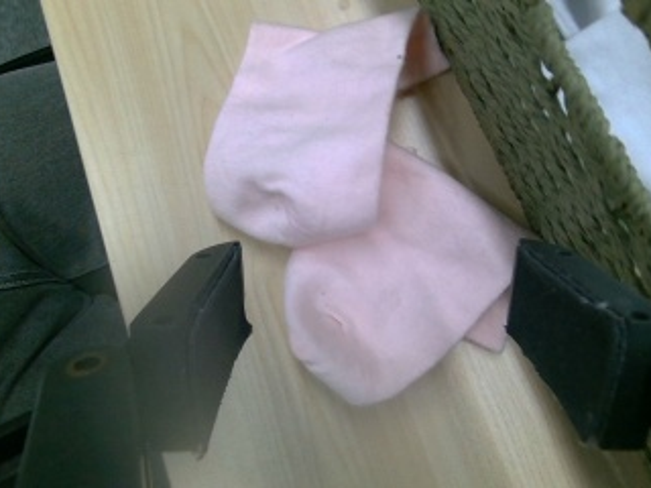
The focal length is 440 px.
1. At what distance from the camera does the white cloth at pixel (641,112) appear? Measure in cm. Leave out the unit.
16
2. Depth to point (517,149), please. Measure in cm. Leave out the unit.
17
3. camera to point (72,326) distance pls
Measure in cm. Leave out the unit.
33
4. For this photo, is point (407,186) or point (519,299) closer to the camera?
point (519,299)
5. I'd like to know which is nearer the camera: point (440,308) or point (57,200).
point (440,308)
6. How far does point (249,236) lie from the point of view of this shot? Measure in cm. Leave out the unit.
20
